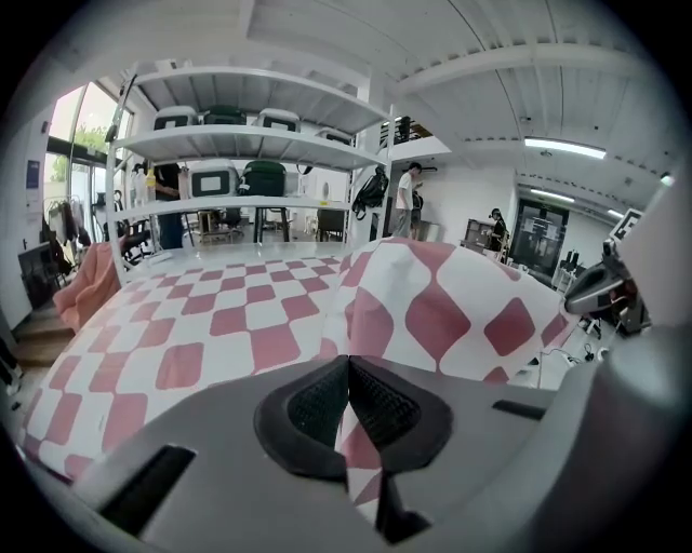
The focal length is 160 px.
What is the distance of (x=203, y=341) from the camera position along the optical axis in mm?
196

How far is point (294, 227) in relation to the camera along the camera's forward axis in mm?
5442

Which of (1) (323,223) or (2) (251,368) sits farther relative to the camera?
(1) (323,223)

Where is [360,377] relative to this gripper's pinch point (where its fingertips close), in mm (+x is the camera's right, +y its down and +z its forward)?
(1, 8, -21)

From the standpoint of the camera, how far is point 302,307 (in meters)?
0.325

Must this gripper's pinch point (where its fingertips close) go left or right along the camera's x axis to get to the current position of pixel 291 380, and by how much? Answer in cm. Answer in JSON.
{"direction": "left", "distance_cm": 3.4}

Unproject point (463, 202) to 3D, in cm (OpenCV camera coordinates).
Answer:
(315.7, -197.2, 361.2)

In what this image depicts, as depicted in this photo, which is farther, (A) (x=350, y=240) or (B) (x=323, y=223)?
(B) (x=323, y=223)

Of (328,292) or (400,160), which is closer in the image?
(328,292)

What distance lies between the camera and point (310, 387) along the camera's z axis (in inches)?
2.59

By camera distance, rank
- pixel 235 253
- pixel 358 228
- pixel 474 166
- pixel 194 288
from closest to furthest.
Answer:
pixel 194 288
pixel 235 253
pixel 358 228
pixel 474 166

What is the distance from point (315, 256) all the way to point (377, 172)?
0.899 meters

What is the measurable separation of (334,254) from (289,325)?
1126 millimetres

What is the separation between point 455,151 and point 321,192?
3.551 metres

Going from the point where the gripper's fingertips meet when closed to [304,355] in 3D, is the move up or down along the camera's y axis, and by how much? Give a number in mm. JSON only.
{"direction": "down", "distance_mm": 59}

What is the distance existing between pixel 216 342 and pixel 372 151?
6.755ft

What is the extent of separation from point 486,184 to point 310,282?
502.8cm

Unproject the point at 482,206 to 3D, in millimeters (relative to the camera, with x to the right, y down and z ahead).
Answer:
(3505, -1768, 3266)

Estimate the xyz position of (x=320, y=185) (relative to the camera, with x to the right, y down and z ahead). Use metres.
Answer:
(-0.743, -2.684, 4.437)

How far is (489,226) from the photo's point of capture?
10.800ft

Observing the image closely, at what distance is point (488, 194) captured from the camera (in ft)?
10.099

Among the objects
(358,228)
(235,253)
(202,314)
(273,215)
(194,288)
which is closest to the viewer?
(202,314)

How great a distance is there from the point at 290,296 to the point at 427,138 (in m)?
4.661

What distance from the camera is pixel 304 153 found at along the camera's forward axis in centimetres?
115.0

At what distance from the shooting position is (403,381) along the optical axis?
0.220 ft

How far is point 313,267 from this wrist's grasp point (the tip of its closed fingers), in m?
0.477

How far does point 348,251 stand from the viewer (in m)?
1.532
